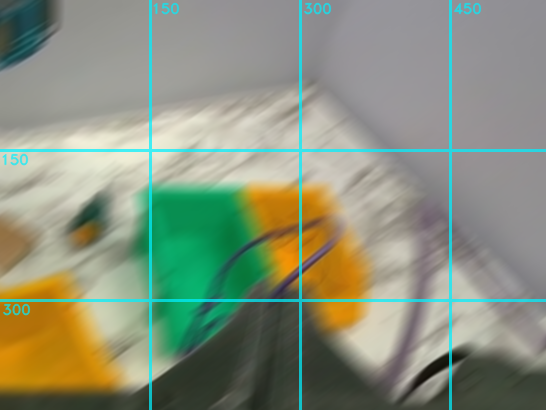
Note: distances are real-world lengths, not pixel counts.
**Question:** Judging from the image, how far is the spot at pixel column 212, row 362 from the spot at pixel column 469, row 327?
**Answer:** 75.4 centimetres or so.

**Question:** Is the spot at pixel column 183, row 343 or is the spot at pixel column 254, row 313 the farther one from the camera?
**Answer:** That's the spot at pixel column 183, row 343.

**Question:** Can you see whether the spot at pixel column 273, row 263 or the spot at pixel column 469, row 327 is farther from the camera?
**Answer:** The spot at pixel column 469, row 327 is the more distant one.

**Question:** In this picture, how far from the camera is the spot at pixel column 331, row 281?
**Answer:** The spot at pixel column 331, row 281 sits about 70.8 centimetres away.

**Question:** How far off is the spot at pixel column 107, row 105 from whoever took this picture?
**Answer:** It's roughly 83.7 centimetres from the lens.

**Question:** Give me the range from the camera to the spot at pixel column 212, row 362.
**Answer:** It's 8.9 centimetres away.

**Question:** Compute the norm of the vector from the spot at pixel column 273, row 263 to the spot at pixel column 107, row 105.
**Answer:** roughly 37.3 centimetres

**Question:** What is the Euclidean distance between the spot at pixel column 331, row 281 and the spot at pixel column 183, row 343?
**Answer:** I'd say 21.3 centimetres.

